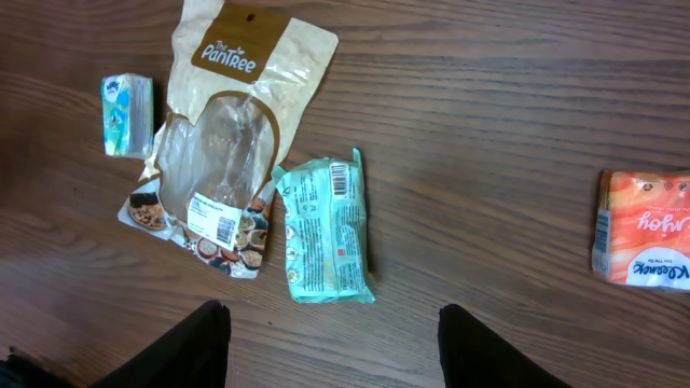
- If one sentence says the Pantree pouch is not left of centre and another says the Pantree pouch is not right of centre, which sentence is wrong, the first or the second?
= the first
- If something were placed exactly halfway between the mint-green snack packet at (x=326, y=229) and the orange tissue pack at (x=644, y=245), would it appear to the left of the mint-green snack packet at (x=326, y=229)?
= no
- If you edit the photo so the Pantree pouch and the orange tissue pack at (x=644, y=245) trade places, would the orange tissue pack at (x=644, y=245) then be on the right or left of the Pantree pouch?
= left
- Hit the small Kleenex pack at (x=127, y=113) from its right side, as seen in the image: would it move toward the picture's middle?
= no
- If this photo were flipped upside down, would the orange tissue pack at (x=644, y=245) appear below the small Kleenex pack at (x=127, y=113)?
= no
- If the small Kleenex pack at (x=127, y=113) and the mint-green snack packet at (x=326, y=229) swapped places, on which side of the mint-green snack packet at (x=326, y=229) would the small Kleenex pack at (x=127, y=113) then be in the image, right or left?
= right
